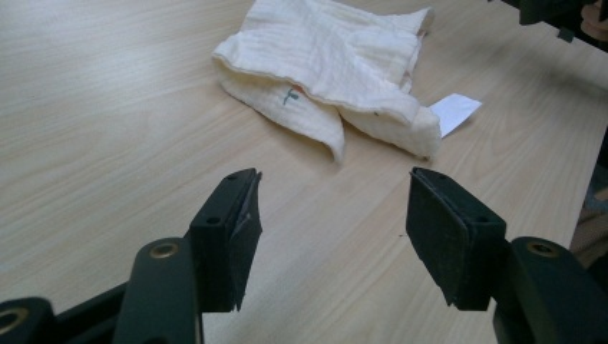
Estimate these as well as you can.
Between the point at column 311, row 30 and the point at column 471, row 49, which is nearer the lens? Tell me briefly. The point at column 311, row 30 sits closer.
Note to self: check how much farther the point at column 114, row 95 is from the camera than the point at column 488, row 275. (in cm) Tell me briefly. About 13.3 centimeters further away.
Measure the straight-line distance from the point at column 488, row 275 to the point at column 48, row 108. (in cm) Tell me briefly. Around 23.7 centimeters, point to point.
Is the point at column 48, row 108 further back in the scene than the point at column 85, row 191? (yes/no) yes
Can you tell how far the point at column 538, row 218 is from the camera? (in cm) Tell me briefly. It's 21.3 centimeters away.
